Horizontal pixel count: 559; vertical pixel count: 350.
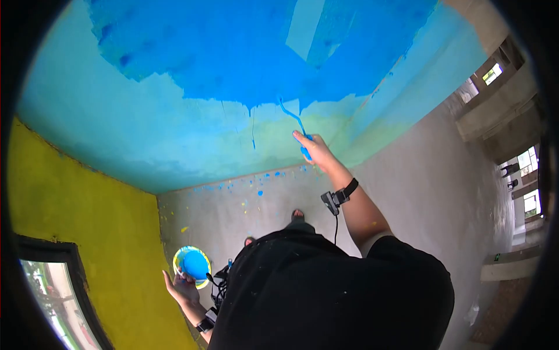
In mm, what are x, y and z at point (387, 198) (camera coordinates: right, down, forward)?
(1189, 258, 1714)

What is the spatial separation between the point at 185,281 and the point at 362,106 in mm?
1111

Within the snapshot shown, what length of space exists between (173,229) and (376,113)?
1.813 meters

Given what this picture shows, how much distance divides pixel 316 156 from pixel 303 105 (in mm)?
412

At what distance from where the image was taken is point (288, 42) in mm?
412

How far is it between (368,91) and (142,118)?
0.980 m

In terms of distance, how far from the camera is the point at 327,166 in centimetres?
44.9

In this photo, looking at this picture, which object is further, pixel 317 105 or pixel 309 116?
pixel 309 116

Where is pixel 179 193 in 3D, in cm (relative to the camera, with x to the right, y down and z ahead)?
(-97.4, 17.1, 153.0)

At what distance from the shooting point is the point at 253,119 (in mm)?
781

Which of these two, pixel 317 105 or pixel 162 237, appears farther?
pixel 162 237

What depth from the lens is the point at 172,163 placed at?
934 millimetres

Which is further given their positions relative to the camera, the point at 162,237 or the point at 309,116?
the point at 162,237

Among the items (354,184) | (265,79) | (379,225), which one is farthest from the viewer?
(265,79)

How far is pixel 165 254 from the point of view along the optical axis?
4.336 feet

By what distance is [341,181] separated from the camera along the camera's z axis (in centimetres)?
43.5

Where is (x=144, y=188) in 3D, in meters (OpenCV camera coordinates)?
(-1.181, 0.117, 1.230)

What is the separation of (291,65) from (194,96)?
1.129 ft

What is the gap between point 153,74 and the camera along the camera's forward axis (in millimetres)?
365

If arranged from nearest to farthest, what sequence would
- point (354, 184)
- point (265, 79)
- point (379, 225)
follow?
point (379, 225) → point (354, 184) → point (265, 79)

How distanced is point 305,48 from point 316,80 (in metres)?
0.174

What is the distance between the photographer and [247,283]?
297 mm

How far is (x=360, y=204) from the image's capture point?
1.338 feet
